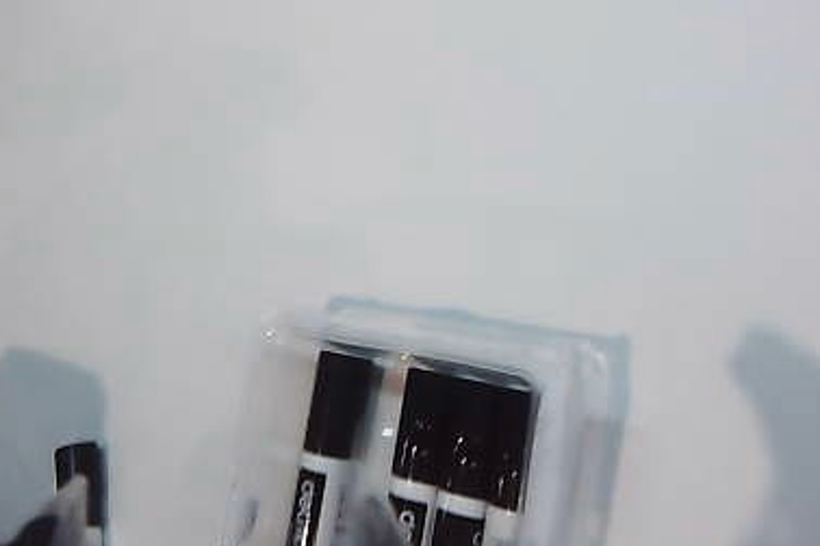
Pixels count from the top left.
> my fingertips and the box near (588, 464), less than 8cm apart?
No
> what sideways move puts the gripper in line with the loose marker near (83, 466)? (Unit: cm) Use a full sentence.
The left-right offset of the loose marker near (83, 466) with respect to the end effector is 7.9cm left.
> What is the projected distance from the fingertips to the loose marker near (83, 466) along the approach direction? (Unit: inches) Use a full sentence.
Looking down the gripper's axis, the fingertips are behind the loose marker near (83, 466) by 7.4in.
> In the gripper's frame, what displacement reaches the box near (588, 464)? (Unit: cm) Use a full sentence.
In the end effector's own frame, reaching the box near (588, 464) takes a move of 8.1cm right, 13.2cm down and 11.8cm forward.
